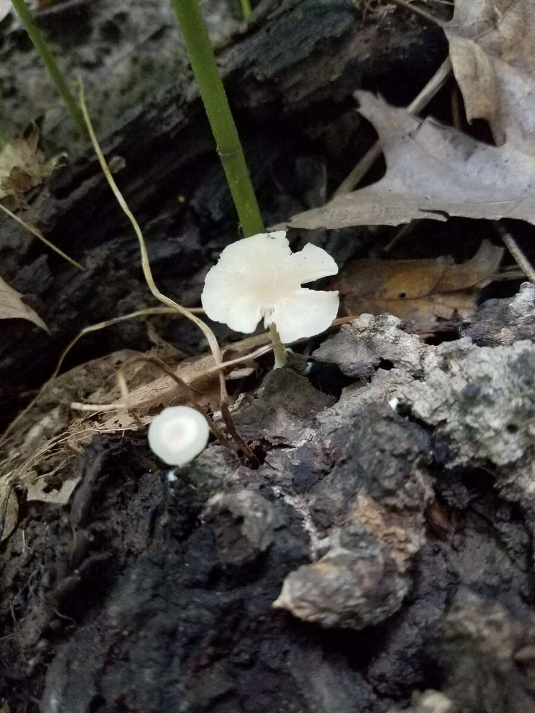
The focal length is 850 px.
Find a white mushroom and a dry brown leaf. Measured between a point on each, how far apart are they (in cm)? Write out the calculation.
White mushroom: at (271, 287), depth ≈ 13.5 cm
Dry brown leaf: at (418, 286), depth ≈ 15.0 cm
Difference across the image ≈ 2.6 cm
Depth difference = 15.0 - 13.5 = 1.5 cm
Total distance = √(difference across the image² + depth difference²) = √(2.6² + 1.5²) = 3.0 cm
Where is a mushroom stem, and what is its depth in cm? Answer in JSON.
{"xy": [277, 347], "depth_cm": 13.7}
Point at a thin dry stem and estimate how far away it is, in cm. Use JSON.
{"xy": [145, 254], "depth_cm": 14.5}
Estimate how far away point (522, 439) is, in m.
0.112
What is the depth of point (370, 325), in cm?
13.1
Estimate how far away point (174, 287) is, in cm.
16.2
